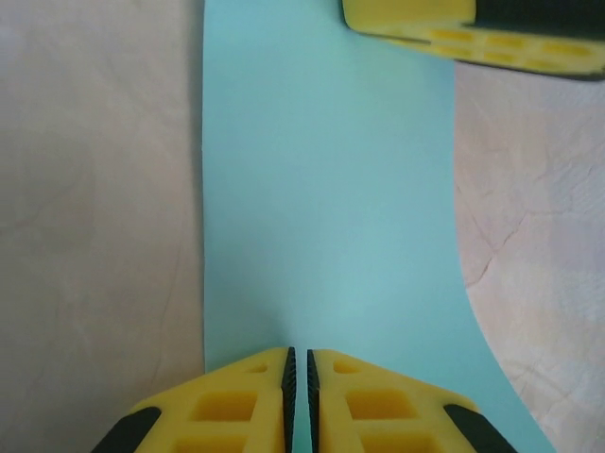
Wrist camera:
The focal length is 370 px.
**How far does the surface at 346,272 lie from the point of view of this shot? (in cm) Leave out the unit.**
10.8

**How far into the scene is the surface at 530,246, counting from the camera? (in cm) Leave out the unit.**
18.3

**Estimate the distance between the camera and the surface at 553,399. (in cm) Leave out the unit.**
21.8

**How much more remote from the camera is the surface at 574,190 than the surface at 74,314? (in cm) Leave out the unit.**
15.0

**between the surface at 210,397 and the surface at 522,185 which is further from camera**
surface at 522,185

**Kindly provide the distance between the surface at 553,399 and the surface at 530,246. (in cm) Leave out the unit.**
10.5

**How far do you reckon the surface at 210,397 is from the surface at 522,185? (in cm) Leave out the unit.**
16.8

